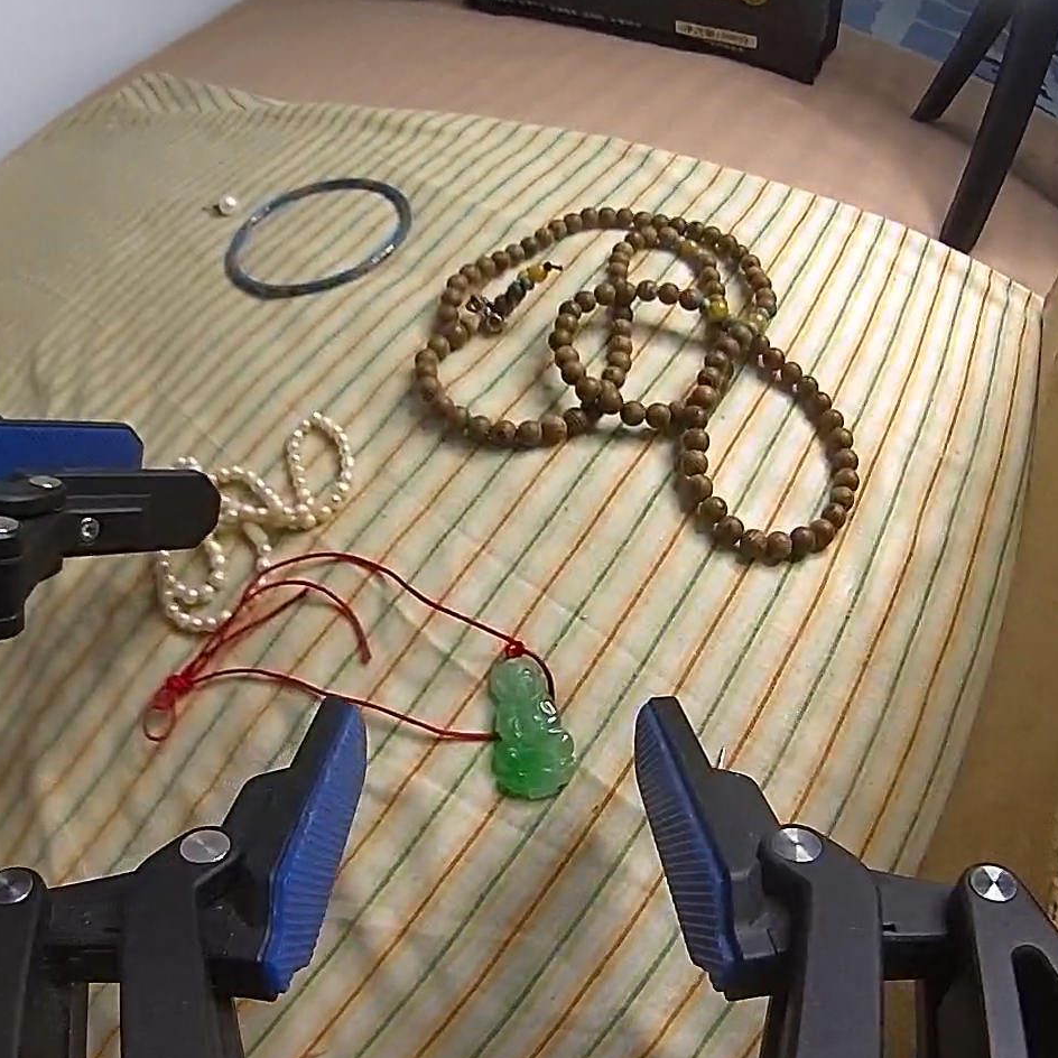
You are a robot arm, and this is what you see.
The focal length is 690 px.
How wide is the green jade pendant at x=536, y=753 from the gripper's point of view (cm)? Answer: ~1.4 cm
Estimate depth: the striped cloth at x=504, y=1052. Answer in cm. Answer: ~11.1 cm
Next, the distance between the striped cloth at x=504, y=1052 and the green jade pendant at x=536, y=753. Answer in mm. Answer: ~66 mm
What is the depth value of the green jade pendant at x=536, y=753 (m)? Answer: ~0.139 m
